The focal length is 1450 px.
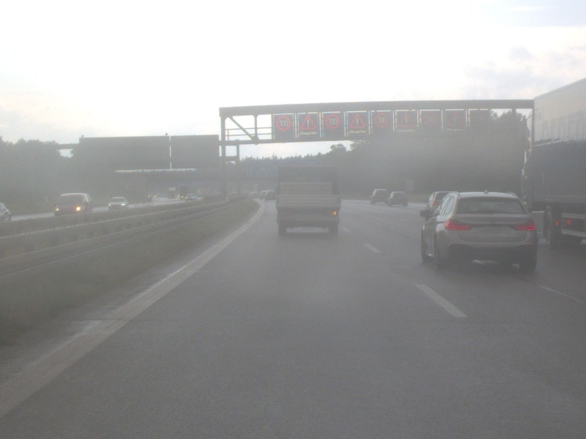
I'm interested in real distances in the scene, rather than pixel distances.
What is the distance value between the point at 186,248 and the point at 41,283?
51.5 feet

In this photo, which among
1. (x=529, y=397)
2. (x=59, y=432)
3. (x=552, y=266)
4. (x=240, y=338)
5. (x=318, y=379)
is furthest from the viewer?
(x=552, y=266)

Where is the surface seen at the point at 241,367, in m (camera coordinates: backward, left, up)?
(-12.27, 0.44, -1.24)

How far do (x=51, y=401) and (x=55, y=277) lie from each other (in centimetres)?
1173

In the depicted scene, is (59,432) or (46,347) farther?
(46,347)

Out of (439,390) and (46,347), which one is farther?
(46,347)

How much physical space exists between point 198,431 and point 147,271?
16360 millimetres

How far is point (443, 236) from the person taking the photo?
2463cm

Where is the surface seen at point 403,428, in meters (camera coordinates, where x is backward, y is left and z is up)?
(-9.46, -0.72, -1.35)

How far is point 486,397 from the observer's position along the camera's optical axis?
10573 mm

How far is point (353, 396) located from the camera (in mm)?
10863

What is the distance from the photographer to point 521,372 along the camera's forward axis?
483 inches

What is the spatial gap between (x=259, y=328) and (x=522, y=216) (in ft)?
30.5

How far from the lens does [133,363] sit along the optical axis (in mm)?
12916

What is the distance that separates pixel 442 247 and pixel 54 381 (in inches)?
538

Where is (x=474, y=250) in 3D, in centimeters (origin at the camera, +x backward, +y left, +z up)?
(-2452, -307, -52)

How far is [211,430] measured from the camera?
9.22 metres

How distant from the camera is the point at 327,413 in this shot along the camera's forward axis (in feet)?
32.0

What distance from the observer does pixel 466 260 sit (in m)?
24.7

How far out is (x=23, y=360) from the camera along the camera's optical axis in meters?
13.0

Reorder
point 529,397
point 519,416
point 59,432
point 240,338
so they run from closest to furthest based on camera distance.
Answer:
point 59,432
point 519,416
point 529,397
point 240,338

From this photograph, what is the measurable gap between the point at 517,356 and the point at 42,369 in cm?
427

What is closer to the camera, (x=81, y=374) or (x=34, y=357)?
(x=81, y=374)
